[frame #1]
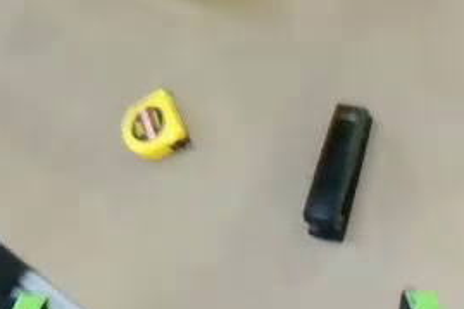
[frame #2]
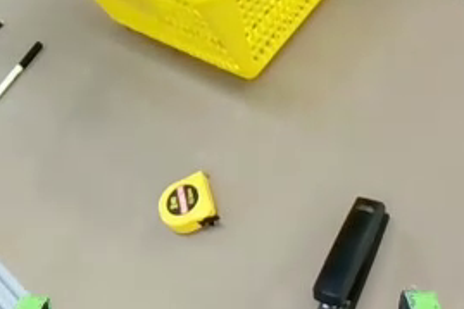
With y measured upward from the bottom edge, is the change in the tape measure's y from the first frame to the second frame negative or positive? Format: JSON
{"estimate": "negative"}

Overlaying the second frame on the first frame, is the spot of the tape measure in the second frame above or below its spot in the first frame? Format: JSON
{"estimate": "below"}

